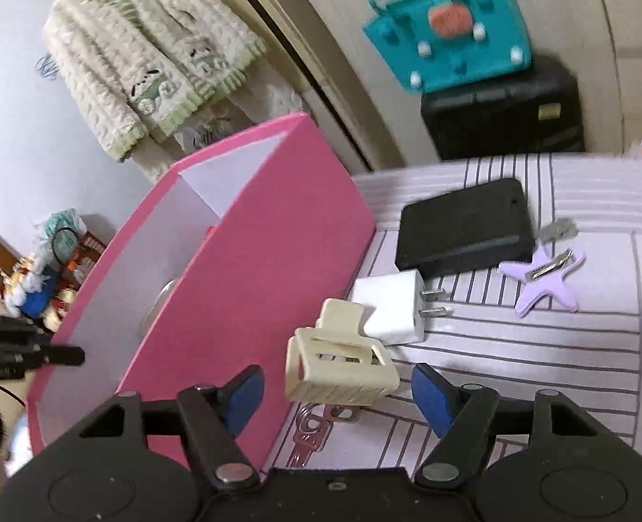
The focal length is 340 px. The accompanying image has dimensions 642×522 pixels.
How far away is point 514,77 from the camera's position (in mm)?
556

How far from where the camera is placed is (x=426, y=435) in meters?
0.154

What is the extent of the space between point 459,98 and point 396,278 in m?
0.597

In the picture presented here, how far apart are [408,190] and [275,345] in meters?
0.174

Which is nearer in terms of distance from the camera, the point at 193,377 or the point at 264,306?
the point at 193,377

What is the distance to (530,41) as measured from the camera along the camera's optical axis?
0.595 metres

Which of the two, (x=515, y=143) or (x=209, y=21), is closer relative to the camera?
(x=515, y=143)

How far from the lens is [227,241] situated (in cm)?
16.9

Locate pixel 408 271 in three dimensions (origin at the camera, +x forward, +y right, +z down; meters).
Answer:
(0.203, 0.052, 0.006)

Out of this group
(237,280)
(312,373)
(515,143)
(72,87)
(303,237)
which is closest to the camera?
(312,373)

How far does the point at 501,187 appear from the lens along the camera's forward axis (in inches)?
7.83

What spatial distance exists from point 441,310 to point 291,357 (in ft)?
0.303

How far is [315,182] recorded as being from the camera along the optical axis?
8.66 inches

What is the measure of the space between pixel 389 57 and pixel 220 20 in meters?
0.578

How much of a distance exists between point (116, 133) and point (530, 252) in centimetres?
97.2

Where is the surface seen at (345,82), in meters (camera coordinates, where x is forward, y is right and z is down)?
(1.115, 0.080, -0.631)

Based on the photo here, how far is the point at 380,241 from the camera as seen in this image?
10.49 inches

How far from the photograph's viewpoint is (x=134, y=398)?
0.262 feet

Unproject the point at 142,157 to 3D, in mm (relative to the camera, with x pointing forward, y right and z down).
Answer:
(906, -526, -317)

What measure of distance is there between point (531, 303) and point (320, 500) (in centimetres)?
16.2

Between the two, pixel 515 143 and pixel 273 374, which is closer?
pixel 273 374

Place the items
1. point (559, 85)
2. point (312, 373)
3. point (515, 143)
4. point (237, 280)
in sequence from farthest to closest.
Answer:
point (515, 143) > point (559, 85) > point (237, 280) > point (312, 373)

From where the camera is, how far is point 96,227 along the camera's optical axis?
1.301m
